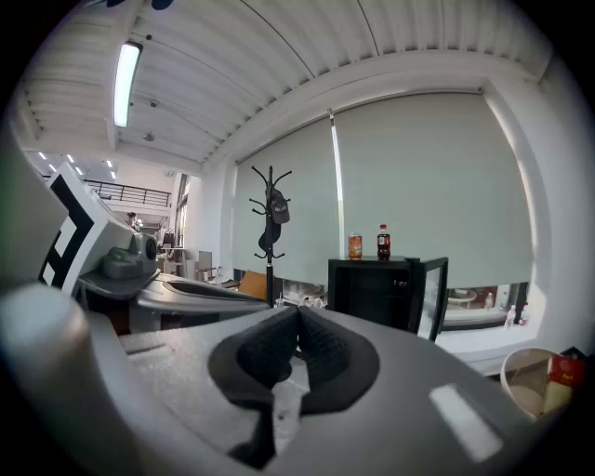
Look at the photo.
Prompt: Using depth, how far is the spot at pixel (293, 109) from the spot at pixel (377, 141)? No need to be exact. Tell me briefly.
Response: Roughly 105 centimetres.

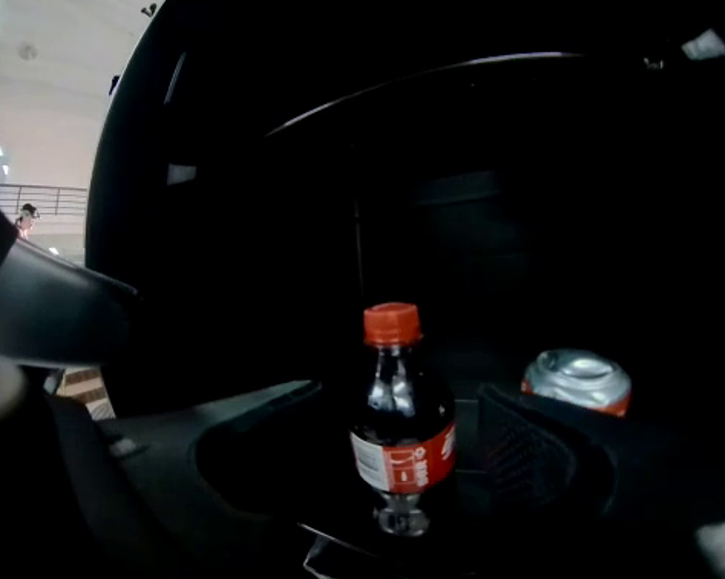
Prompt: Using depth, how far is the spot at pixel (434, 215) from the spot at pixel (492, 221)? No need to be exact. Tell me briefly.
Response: Roughly 8 centimetres.

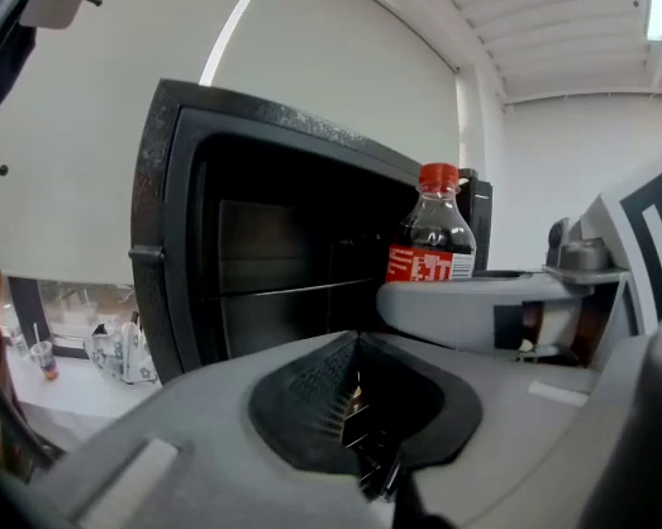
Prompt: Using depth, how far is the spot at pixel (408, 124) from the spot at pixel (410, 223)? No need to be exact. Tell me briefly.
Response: Roughly 118 centimetres.

